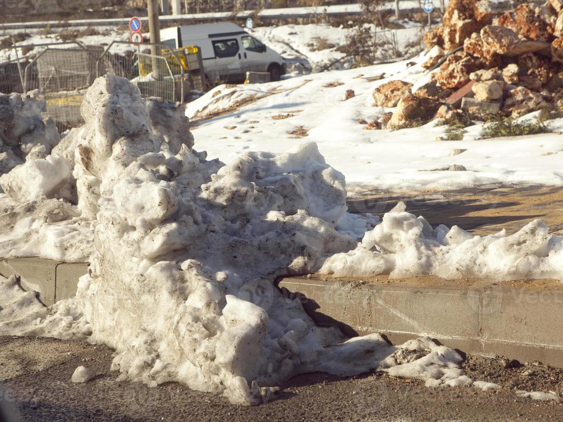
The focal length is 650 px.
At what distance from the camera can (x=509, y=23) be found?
11.0m

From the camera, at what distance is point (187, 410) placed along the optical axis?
283cm

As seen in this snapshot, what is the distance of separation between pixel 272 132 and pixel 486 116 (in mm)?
3509

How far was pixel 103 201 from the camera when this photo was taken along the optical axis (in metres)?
3.72

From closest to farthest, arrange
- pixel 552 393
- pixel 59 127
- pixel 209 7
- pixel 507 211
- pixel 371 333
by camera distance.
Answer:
pixel 552 393
pixel 371 333
pixel 507 211
pixel 59 127
pixel 209 7

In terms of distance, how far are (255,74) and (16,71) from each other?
642 centimetres

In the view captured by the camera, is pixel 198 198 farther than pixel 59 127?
No

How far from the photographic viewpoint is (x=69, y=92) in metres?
12.7

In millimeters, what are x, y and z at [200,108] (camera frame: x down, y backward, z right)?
(-2312, -14605, -1813)

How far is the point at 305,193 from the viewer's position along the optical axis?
14.2ft

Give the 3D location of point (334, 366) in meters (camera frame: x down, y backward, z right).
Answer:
(0.75, -3.14, 0.26)

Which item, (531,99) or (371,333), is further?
(531,99)

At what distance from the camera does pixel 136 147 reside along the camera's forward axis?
444 cm

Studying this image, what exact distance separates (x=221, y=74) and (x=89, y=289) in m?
18.0

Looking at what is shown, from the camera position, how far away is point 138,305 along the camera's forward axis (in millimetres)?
3440

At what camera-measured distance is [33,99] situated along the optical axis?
283 inches

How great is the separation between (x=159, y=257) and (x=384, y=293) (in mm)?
1190

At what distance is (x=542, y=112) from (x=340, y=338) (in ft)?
24.2

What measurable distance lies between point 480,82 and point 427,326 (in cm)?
807

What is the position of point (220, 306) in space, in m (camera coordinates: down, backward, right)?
(0.47, -3.15, -0.30)

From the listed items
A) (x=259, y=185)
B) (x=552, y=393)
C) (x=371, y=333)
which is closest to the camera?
(x=552, y=393)

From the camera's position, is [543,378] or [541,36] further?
[541,36]

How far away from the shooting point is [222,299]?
3205 mm
